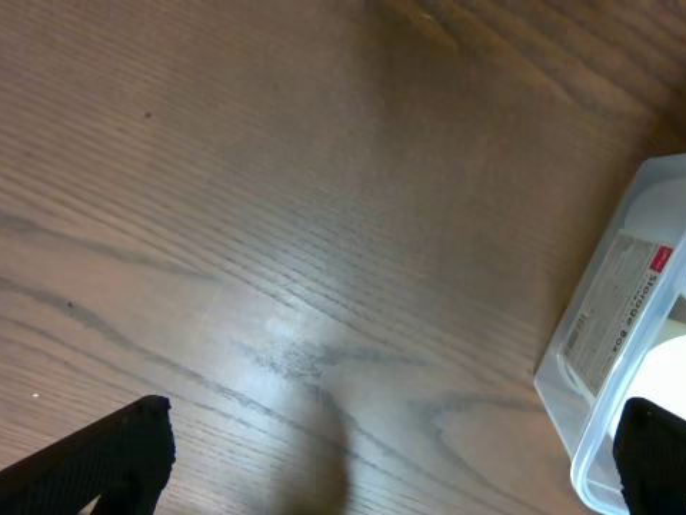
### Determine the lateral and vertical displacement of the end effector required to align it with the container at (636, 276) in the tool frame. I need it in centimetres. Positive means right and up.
+12.1, -3.4

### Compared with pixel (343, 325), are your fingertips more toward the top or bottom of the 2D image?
bottom

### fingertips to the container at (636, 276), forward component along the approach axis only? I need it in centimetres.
12.6

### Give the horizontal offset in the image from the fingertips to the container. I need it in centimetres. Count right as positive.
+12.1

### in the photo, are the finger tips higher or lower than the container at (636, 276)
lower

